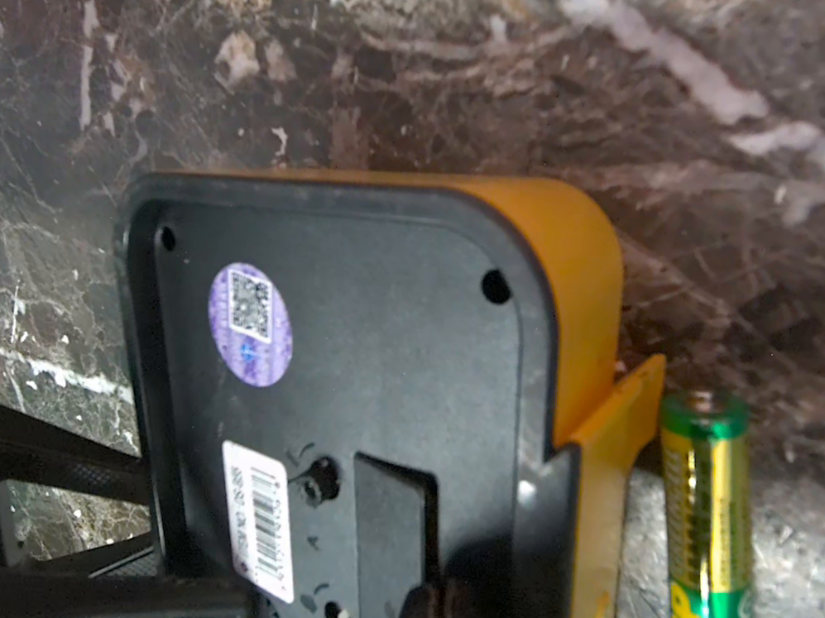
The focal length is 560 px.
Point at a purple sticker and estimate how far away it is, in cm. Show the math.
Pixel: (251, 327)
Edges: (233, 264), (266, 385)
Apparent size = √((266 - 233)² + (385 - 264)²) = 125 px
Physical size ≈ 2.3 cm
Distance from the camera = focal length × physical size / apparent size = 560 × 2.3 / 125 = 10.3 cm
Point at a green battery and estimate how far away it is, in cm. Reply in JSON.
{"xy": [702, 416], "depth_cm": 9.3}
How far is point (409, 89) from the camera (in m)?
0.121
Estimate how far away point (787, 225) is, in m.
0.091
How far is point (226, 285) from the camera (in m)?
0.110
